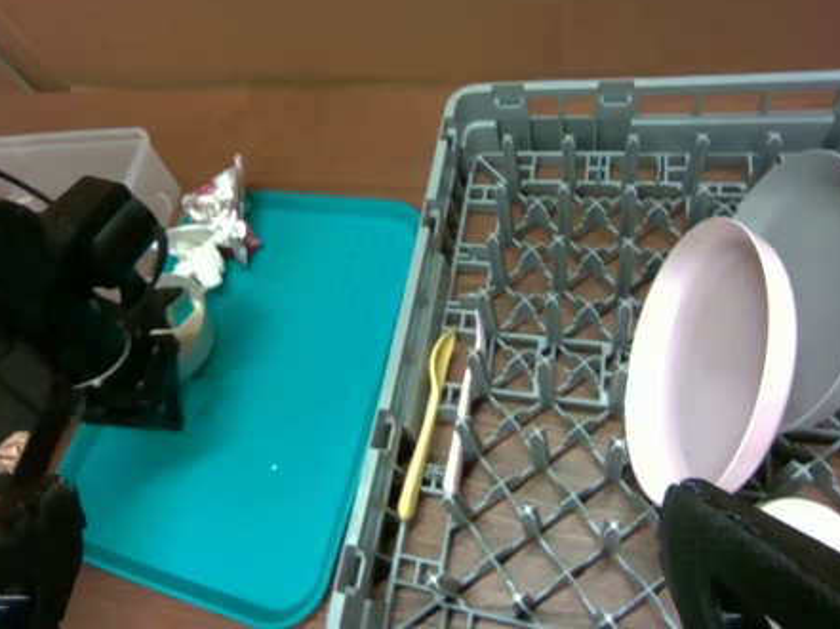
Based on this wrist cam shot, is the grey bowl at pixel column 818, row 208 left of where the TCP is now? No.
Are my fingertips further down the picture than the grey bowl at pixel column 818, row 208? Yes.
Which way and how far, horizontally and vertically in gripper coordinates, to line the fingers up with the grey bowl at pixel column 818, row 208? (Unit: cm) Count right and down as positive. 28.8, 5.0
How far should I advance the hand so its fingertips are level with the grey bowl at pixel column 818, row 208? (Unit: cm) 31.1
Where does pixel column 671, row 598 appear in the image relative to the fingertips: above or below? Below.
